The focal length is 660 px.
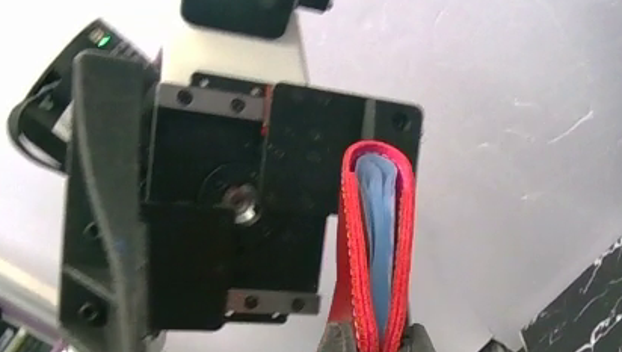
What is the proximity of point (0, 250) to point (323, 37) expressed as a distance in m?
0.456

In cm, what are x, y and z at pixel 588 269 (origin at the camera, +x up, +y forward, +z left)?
(-11.4, 76.7, -34.2)

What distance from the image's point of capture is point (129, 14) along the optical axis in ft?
2.285

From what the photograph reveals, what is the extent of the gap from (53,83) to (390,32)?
44.5 cm

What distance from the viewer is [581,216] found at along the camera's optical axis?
75.9cm

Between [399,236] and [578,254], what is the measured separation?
719 millimetres

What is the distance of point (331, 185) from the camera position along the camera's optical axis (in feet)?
0.878

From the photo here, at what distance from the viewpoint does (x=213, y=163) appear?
26.3cm

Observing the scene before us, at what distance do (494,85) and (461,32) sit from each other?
2.69 inches

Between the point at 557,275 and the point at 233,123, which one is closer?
the point at 233,123

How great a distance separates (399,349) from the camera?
0.391ft

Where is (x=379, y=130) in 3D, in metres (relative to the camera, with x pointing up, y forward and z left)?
(0.017, 0.258, -0.027)

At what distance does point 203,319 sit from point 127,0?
0.509 meters

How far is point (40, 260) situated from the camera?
2.665 ft

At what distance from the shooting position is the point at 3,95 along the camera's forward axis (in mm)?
736

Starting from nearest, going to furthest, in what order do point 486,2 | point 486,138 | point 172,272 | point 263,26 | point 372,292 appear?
point 372,292, point 172,272, point 263,26, point 486,2, point 486,138

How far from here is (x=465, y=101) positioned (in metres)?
0.716

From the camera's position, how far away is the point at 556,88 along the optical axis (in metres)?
0.705

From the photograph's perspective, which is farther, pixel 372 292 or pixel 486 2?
pixel 486 2

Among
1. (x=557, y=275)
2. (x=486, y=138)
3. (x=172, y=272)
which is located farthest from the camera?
(x=557, y=275)

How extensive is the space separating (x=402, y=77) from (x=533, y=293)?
327mm

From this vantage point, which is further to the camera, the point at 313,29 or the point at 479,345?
the point at 479,345

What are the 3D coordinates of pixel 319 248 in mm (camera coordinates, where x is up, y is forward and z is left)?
(-31, 274, -4)
